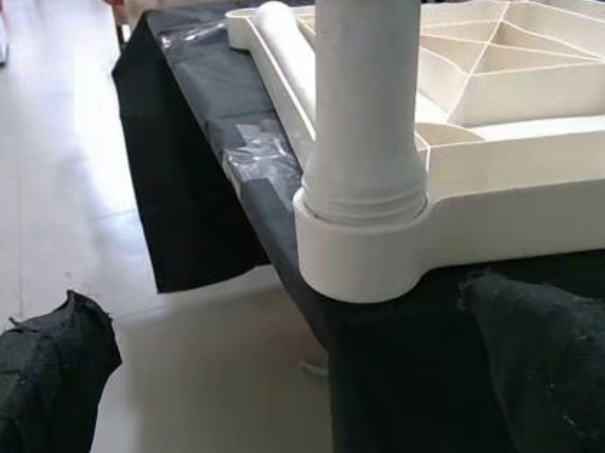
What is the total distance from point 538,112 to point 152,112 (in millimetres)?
677

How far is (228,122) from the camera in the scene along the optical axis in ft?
1.458

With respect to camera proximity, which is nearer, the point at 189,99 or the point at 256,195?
the point at 256,195

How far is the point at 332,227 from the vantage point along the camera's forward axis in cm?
22.6

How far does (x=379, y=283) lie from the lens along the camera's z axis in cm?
23.3

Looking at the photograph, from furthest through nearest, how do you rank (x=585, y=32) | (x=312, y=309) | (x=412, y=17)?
(x=585, y=32) > (x=312, y=309) > (x=412, y=17)

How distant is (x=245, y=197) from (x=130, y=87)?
2.234 ft

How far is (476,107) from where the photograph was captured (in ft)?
1.375

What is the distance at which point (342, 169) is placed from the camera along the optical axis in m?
0.222

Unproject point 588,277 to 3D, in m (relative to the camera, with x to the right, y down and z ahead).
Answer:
(0.120, 0.022, 0.251)

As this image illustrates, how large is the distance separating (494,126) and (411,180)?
0.220 meters

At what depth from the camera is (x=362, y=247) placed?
225mm

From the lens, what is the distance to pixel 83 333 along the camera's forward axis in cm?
8.7

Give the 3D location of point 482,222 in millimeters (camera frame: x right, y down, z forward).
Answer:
(72, -2, 238)

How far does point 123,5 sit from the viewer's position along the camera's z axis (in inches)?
45.63

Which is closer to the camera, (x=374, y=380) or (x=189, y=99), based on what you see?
(x=374, y=380)

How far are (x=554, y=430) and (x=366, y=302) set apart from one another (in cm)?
15.6

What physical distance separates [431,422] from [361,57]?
0.146 meters

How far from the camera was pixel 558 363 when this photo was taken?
7.9 centimetres

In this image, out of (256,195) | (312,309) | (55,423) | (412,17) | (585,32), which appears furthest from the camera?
(585,32)

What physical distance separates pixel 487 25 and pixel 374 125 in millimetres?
430

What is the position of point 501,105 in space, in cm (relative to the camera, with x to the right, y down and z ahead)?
(13.9, -8.5, 41.7)
